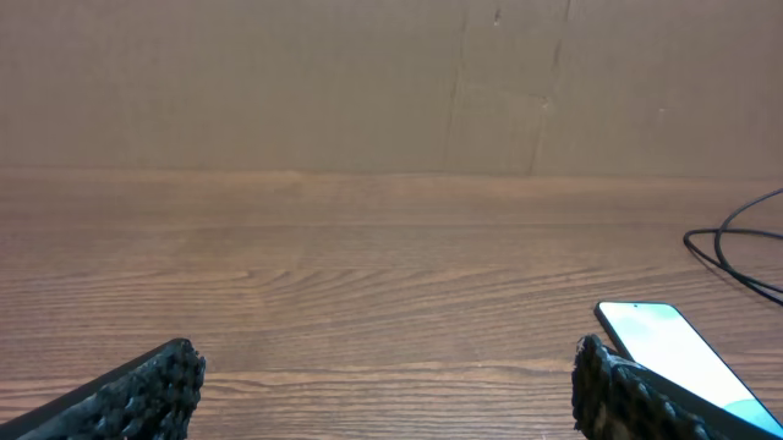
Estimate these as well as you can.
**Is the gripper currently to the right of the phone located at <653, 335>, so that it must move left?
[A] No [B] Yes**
[A] No

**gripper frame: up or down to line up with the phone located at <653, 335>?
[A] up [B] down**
[B] down

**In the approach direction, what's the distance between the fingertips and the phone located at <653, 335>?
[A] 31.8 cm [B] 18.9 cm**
[B] 18.9 cm

